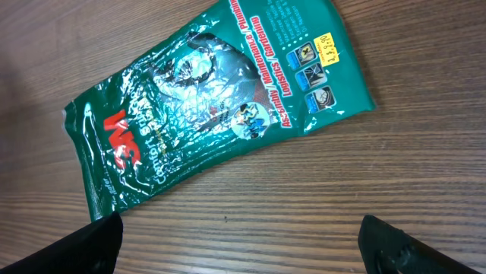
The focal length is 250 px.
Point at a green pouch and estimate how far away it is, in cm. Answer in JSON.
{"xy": [250, 79], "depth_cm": 19.3}
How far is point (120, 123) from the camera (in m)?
0.246
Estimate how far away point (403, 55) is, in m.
0.168
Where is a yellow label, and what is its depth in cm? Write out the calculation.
Pixel: (324, 42)
Edge pixels: (322, 35), (331, 64)
Apparent size = √((331 - 322)² + (64 - 35)²) = 30 px
True size ≈ 2.1 cm
Depth = focal length · true size / apparent size = 250 · 2.1 / 30 = 17.5 cm
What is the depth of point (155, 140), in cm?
23.2
